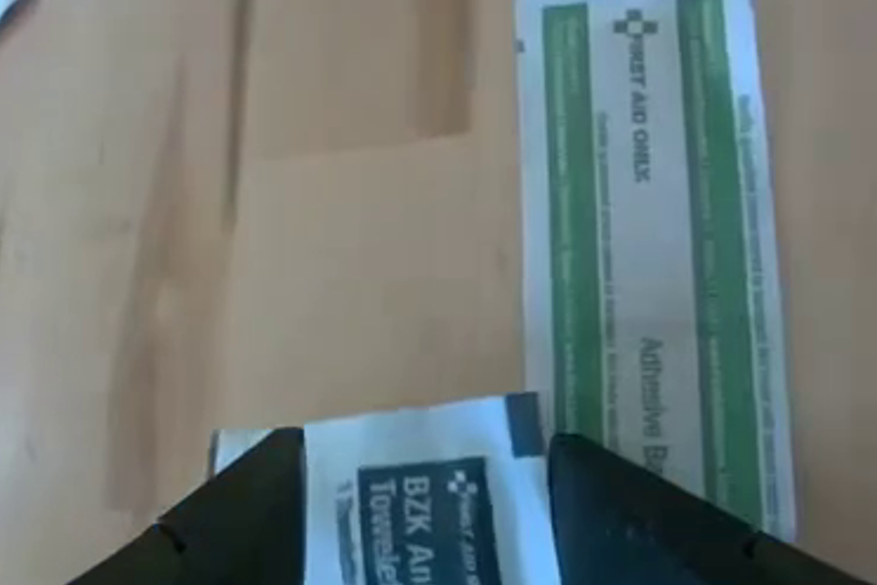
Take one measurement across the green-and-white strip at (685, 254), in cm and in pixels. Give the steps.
True size: about 3.4 cm
Edge pixels: (526, 265), (773, 248)
Apparent size = sqrt((773 - 526)^2 + (265 - 248)^2) = 248 px
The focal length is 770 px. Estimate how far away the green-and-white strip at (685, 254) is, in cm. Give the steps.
Depth = focal length * true size / apparent size = 770 * 3.4 / 248 = 10.6 cm
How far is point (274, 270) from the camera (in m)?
0.132
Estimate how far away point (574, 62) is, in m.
0.119
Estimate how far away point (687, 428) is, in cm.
10.4
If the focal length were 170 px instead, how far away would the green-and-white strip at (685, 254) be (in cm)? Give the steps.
Depth = focal length * true size / apparent size = 170 * 3.4 / 248 = 2.3 cm
